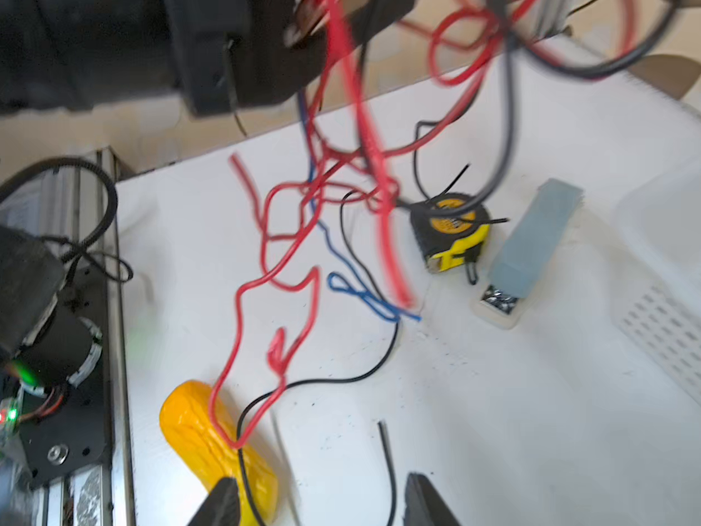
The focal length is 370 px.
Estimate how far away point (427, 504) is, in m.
0.08
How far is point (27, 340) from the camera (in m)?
0.26
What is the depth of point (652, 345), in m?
0.28
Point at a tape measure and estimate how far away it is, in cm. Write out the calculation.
Position in the image: (450, 239)
Endpoints: (417, 243), (489, 218)
Apparent span = √((489 − 417)² + (243 − 218)²) = 76 px
True span ≈ 6.9 cm
Depth = focal length × true span / apparent span = 370 × 6.9 / 76 = 33.6 cm
